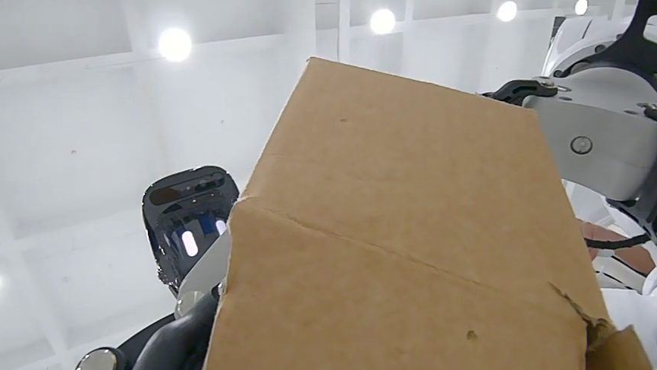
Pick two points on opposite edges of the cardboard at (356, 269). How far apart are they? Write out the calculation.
Real span ≈ 6.5 cm
Edges: (232, 239), (585, 327)
Apparent span = √((585 - 232)² + (327 - 239)²) = 364 px
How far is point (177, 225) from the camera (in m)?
0.538
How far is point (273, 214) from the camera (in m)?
0.069
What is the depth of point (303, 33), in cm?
380.0
